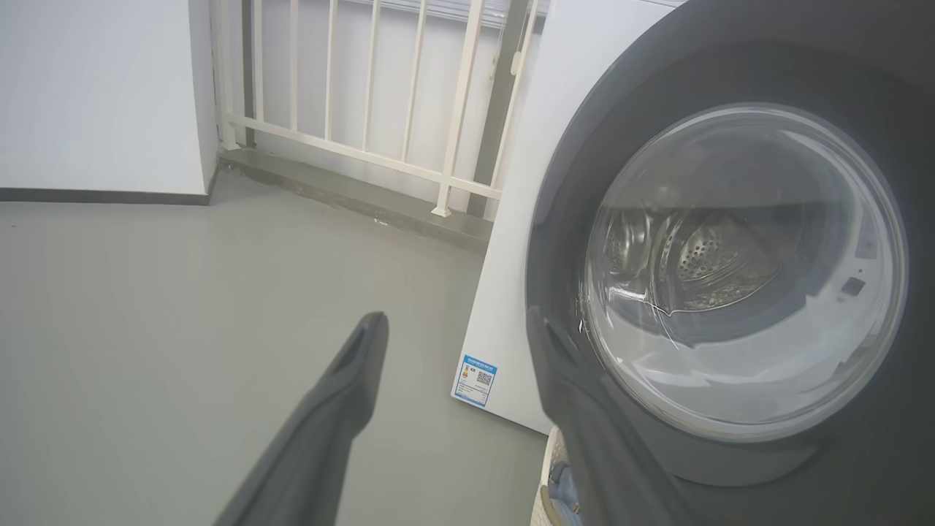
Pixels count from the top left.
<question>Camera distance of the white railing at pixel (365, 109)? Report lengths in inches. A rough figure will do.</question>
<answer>52in.</answer>
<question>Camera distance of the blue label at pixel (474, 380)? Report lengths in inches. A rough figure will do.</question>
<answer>26in.</answer>
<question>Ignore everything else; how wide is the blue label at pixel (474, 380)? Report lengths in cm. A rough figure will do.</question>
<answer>6cm.</answer>
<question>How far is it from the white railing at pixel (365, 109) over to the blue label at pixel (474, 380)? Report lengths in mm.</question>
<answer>1081mm.</answer>
